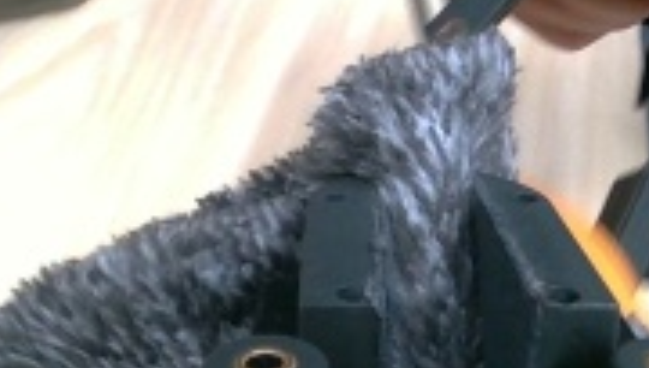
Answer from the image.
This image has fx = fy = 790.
Query: I'd like to know the distance between pixel x=146, y=37 and pixel x=55, y=9. In m, please. Return JSON.
Result: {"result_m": 0.038}
Query: So is pixel x=30, y=55 further from the camera than 0.2 m, would you say? Return JSON.
Result: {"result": true}
Query: Which of these is closer to the viewer: pixel x=138, y=149 or pixel x=311, y=9? Return JSON.
Result: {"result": "pixel x=138, y=149"}
Query: From this vantage point, how far off is pixel x=149, y=142 (m)? Return JSON.
Result: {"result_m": 0.288}
Query: Is distance camera to pixel x=146, y=37 smaller than 0.4 m? Return JSON.
Result: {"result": true}
Query: How far is pixel x=412, y=362 from pixel x=311, y=9 (m)? Return JSON.
Result: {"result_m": 0.285}
Query: Give the depth of pixel x=412, y=362 relative to the camera. In m, please. Return JSON.
Result: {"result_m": 0.093}
Query: Give the 3D distance separating pixel x=149, y=142 and pixel x=30, y=55. In m, please. Return JSON.
Result: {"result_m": 0.062}
